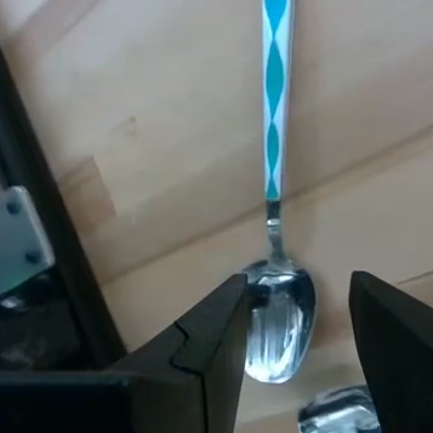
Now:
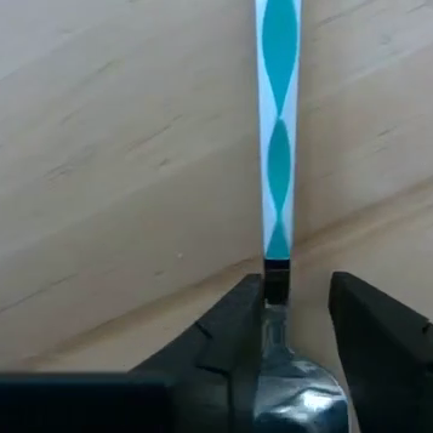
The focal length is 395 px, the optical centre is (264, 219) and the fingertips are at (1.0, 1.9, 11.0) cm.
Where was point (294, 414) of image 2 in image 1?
[267, 281]
